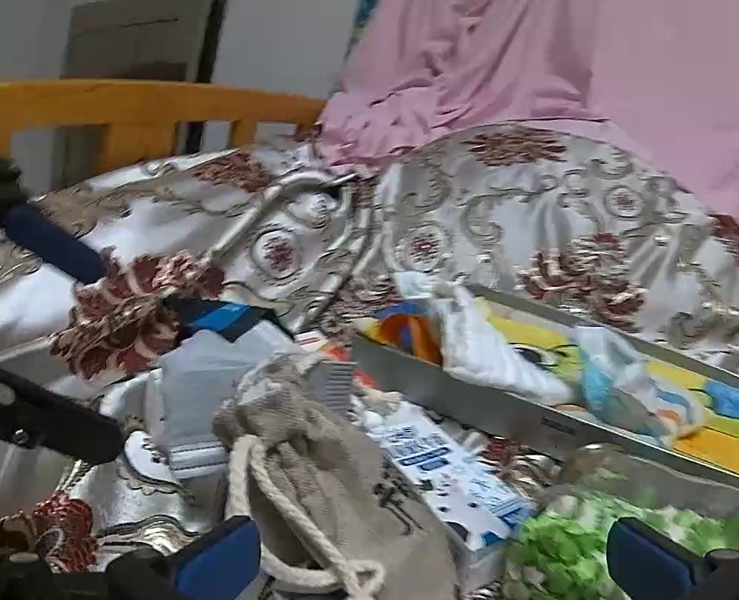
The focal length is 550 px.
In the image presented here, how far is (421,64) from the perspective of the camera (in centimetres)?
121.5

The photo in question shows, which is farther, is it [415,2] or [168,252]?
[415,2]

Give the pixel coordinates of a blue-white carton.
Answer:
(450,467)

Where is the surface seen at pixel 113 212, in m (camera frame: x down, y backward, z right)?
(-0.082, -0.438, -0.221)

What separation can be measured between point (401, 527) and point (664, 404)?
0.296 meters

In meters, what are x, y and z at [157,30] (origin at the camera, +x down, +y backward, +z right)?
(-0.945, -1.631, -0.738)

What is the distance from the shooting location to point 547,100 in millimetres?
1089

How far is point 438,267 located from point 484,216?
10.5 cm

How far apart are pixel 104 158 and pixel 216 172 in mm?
175

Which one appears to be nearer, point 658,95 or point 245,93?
point 245,93

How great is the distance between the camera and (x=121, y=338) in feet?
1.184

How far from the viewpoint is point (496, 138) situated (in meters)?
0.857

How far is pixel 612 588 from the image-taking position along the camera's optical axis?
7.72 inches

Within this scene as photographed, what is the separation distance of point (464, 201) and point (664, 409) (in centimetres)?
41.1

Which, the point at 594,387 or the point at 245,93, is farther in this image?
the point at 245,93

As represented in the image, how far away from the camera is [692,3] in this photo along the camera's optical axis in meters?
0.903

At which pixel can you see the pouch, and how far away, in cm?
[339, 467], 19.4 cm

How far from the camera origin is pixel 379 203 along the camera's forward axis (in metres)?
0.718

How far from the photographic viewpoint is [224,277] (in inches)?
18.39
